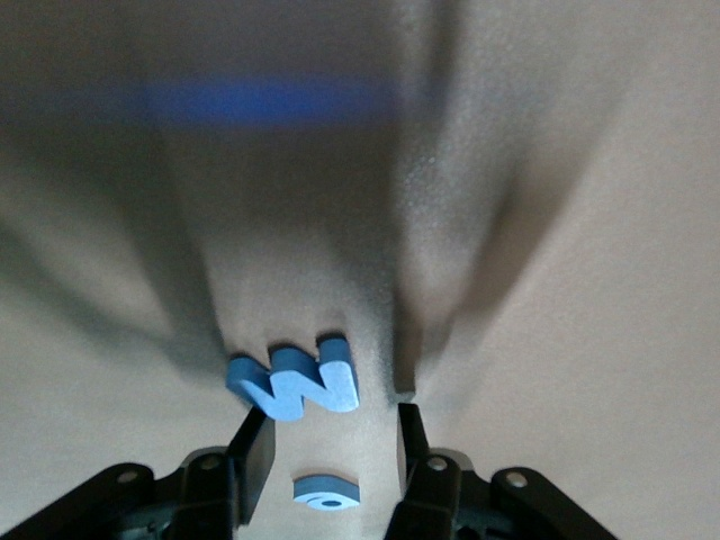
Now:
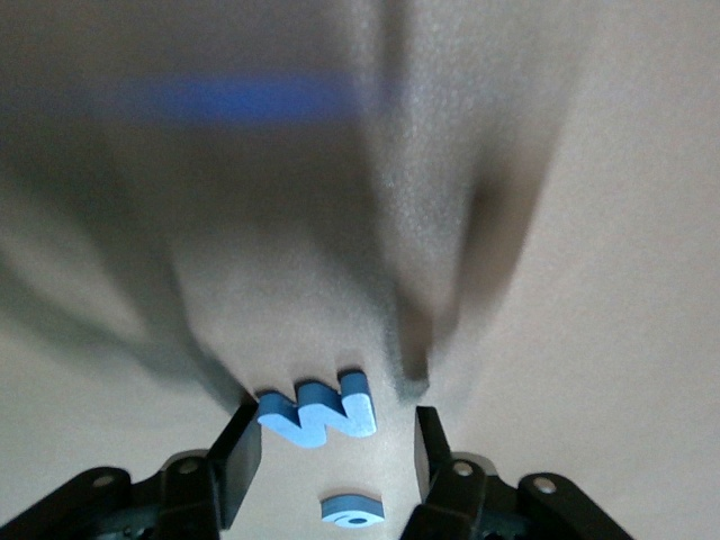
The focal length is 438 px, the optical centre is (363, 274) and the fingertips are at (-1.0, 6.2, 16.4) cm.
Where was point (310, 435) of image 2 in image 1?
[285, 407]
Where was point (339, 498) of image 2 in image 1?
[313, 478]
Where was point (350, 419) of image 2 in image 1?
[329, 390]
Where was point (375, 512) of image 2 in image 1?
[350, 495]
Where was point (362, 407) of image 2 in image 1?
[343, 378]
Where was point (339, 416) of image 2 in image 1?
[316, 387]
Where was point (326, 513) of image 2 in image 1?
[299, 493]
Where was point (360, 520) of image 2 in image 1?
[334, 502]
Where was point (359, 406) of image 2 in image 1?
[339, 376]
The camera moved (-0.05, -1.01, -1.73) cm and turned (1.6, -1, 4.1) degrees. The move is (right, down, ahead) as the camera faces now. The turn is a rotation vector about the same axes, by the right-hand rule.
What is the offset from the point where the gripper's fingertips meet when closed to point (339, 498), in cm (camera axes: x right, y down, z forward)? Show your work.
Same point in image 1: (313, 478)
Lens distortion: small
Corrected for the turn = (313, 478) rotated by (-1.6, 1, -4.1) degrees = (335, 496)
Disparity in x = 335 - 339 = -4 px, too small to triangulate
Depth: about 22.6 cm
Right of the camera: about -1.3 cm
Down from the camera: about 11.7 cm
Offset = (right, down, depth) - fingertips = (-1.3, 11.7, 22.6) - (-1.0, 6.2, 16.4) = (-0.3, 5.5, 6.2) cm
Between the fingers? no
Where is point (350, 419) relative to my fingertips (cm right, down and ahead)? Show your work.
Same point in image 1: (329, 390)
Lens distortion: small
Corrected for the turn = (329, 390) rotated by (-1.6, 1, -4.1) degrees = (345, 405)
Disparity in y = 405 - 419 = -14 px
Pixels from centre = 405 - 274 = 131 px
Depth = (focal length * move down - pixels from centre * move ahead) / disparity = (438 * (-1.01) - 131 * (-1.73)) / (-14) = (-442.38 - (-226.63)) / (-14) = -215.75 / (-14) = 15.4 cm
Right of the camera = (x - centre x) * depth / focal length = (350 - 363) * 15.4 / 438 = -0.5 cm
Down from the camera = (y - centre y) * depth / focal length = (419 - 274) * 15.4 / 438 = 5.1 cm
Offset = (right, down, depth) - fingertips = (-0.5, 5.1, 15.4) - (-1.0, 6.2, 16.4) = (0.5, -1.1, -1.0) cm
Between the fingers? maybe
